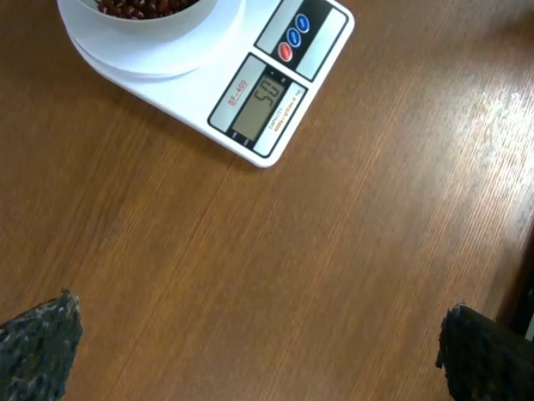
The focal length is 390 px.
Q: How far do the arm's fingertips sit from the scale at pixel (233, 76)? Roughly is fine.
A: 10 in
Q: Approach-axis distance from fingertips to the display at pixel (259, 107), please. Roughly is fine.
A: 9 in
